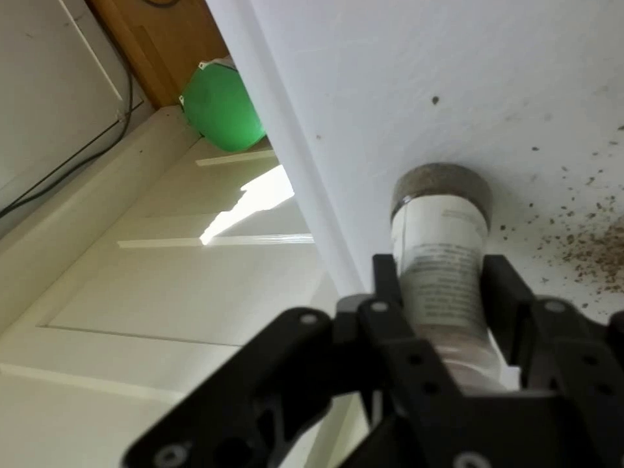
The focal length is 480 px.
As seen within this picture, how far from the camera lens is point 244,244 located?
3.487 feet

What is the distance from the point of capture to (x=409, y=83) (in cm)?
18.8

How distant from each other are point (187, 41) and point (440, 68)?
1454mm

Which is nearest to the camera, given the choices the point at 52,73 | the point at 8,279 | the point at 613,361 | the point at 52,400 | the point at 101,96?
the point at 613,361

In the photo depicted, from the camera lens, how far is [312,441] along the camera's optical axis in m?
0.464

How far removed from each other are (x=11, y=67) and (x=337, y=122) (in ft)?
4.657

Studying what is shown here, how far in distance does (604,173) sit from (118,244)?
128.2 cm

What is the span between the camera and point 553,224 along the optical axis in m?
0.206

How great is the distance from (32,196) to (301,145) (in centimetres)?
135.0

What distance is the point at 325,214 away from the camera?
26.2cm

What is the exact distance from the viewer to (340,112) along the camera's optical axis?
8.32 inches

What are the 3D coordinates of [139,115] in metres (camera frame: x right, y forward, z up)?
(-0.577, 1.659, 0.399)

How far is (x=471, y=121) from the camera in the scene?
188 mm

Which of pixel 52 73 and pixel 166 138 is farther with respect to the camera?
pixel 166 138

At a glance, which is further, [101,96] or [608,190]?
[101,96]

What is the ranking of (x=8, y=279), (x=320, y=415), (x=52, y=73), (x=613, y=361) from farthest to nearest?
(x=52, y=73) > (x=8, y=279) > (x=320, y=415) > (x=613, y=361)

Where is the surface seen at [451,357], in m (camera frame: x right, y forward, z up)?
(0.041, 0.137, -0.036)

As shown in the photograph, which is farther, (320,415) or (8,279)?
(8,279)

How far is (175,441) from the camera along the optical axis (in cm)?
8.3

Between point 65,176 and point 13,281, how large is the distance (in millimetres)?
369

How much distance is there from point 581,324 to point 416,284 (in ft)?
0.174

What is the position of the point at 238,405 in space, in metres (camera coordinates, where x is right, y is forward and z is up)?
(-0.014, 0.091, -0.032)

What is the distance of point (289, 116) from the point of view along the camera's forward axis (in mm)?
226
